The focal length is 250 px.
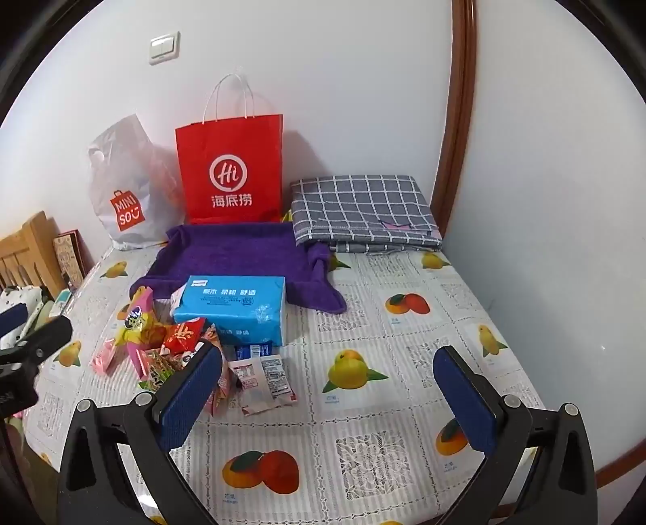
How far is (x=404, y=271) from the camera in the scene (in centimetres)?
48.5

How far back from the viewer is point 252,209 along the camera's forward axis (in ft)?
1.70

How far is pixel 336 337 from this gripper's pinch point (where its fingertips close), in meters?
0.23

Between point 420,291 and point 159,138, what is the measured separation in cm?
72.6

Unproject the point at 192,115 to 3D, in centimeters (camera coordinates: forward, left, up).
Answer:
(45.6, 33.8, 39.6)

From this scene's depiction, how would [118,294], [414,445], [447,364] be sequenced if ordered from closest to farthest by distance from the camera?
[447,364], [414,445], [118,294]

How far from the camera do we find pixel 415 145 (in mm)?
597

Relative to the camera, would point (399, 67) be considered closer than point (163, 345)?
No

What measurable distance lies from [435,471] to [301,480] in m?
0.15

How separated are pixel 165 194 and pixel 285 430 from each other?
52.5 cm

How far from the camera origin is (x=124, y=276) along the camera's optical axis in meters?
0.40

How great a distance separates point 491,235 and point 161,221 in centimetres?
79.6

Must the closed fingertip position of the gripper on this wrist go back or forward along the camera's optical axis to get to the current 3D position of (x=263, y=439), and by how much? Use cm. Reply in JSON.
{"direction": "forward", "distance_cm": 9.3}

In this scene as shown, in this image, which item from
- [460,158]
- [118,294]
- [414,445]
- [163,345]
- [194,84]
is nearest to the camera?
[414,445]

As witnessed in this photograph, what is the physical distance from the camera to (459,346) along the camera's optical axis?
33.2cm

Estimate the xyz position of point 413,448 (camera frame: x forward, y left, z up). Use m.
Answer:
(0.219, -0.097, -0.197)

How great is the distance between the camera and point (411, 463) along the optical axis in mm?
206

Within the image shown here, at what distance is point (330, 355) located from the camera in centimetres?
32.3

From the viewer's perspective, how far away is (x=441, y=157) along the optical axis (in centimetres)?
61.7

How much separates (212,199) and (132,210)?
0.20 meters

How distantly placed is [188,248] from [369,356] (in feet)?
1.44

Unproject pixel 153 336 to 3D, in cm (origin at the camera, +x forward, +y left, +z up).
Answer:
(26.9, 23.7, -8.3)

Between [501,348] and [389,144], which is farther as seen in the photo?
[389,144]

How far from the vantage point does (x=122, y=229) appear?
0.43 m

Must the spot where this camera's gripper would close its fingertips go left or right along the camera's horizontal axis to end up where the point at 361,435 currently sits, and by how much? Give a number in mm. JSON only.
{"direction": "right", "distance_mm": 37}

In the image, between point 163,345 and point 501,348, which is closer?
point 163,345

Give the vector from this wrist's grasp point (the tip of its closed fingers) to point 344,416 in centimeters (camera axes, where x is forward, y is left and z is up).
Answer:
(12.3, -1.8, -12.7)
